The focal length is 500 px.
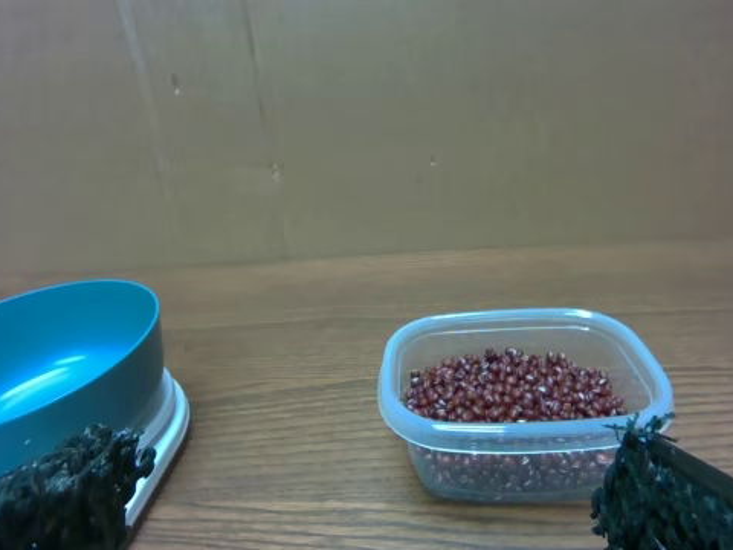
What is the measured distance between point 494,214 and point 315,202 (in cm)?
22.2

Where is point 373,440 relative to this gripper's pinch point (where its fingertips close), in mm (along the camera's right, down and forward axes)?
(3, 82, 253)

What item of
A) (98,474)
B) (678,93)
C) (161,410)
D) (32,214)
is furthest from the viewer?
(32,214)

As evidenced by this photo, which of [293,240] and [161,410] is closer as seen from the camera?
[161,410]

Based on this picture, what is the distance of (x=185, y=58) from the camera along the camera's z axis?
1.845 ft

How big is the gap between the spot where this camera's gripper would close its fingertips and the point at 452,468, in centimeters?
19.4

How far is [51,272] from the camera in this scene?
0.69m

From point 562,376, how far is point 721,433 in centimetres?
11.5

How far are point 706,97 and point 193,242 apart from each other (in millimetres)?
634

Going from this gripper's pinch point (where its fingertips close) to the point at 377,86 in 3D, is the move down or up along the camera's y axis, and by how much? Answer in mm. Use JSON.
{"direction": "up", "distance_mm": 247}

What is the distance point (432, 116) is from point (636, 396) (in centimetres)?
38.6

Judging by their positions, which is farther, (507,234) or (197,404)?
(507,234)

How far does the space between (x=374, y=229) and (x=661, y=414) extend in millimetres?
429

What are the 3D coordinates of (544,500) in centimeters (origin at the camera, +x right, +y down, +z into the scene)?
(10.3, 13.0, 28.3)

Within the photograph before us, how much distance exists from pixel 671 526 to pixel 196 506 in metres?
0.30

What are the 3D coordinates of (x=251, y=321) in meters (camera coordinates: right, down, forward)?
(-0.120, 0.048, 0.519)

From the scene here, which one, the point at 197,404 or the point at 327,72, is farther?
the point at 327,72

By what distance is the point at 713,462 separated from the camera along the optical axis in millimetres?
299

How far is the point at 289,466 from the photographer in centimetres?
33.6

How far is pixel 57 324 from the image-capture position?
386 millimetres

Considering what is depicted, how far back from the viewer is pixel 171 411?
1.166 ft

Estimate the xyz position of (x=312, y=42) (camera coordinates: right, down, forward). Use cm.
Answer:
(-6.0, -25.7, 54.4)

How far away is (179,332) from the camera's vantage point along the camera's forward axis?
515 mm

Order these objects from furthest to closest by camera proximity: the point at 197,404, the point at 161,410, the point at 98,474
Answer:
1. the point at 197,404
2. the point at 161,410
3. the point at 98,474

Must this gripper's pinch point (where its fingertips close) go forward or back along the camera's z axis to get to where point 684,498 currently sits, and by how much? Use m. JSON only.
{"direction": "back", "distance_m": 0.022}

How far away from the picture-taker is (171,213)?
64.3cm

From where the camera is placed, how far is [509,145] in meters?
0.57
